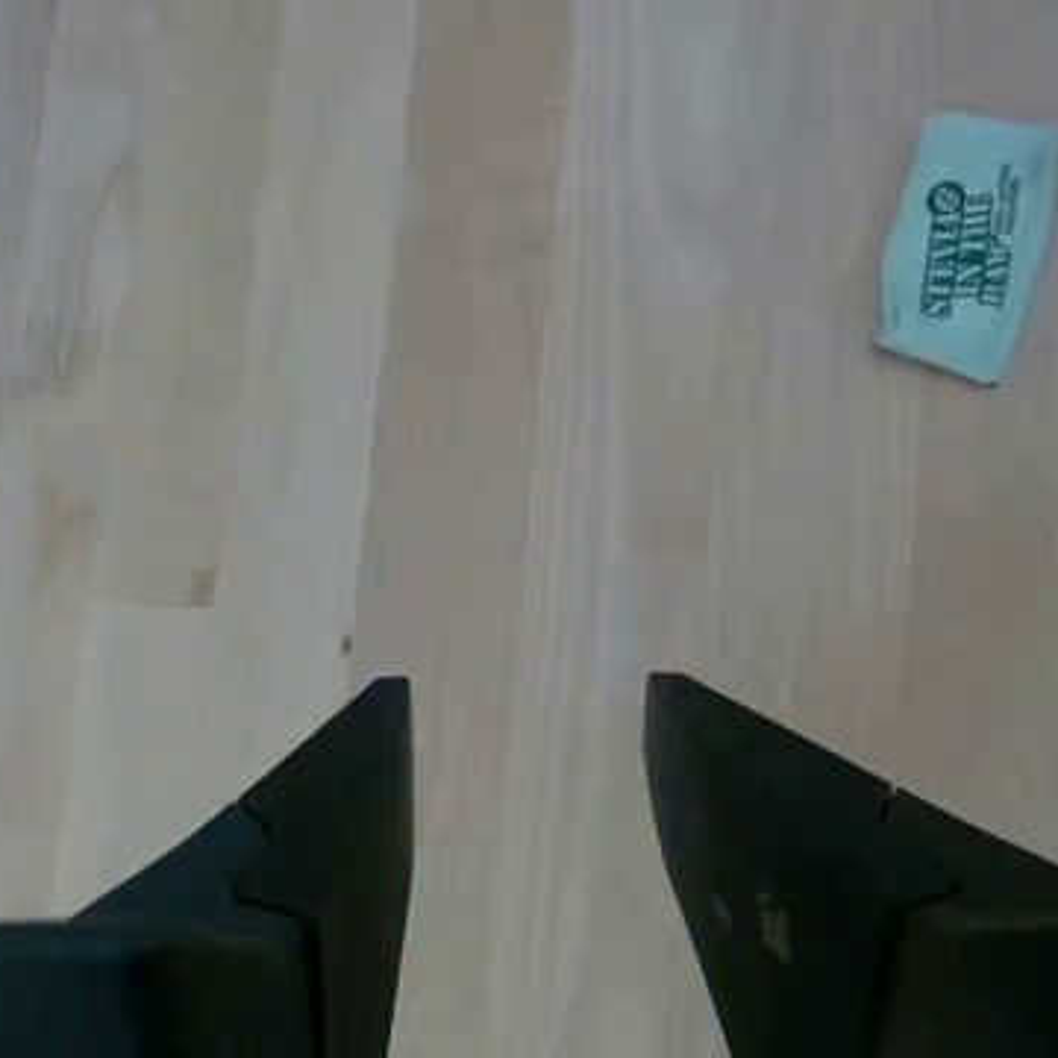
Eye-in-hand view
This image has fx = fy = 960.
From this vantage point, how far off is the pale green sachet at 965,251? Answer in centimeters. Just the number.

22.0

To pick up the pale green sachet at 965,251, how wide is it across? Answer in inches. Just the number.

1.3

